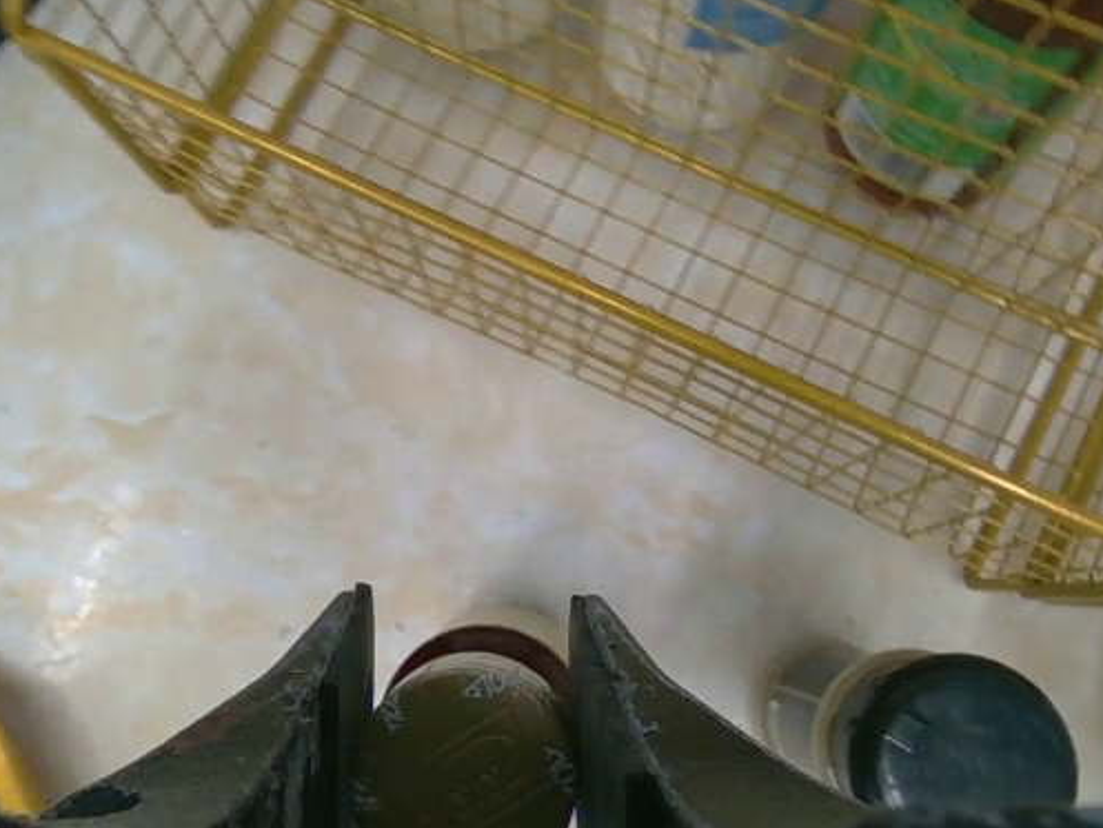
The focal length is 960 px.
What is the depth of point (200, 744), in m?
0.09
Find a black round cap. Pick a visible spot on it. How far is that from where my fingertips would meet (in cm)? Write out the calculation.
Where the fingertips would meet: at (476, 612), depth ~ 14.9 cm
Black round cap: at (955, 733), depth ~ 17.2 cm
Ahead = object depth - fingertip depth = 17.2 - 14.9 = 2.3 cm
Right of the fingertips ~ 8.6 cm
Down from the fingertips ~ 2.5 cm
Total distance = sqrt(ahead**2 + right**2 + down**2) = sqrt(2.3**2 + 8.6**2 + 2.5**2) = 9.2 cm
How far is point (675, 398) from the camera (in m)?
0.29
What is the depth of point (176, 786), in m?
0.08
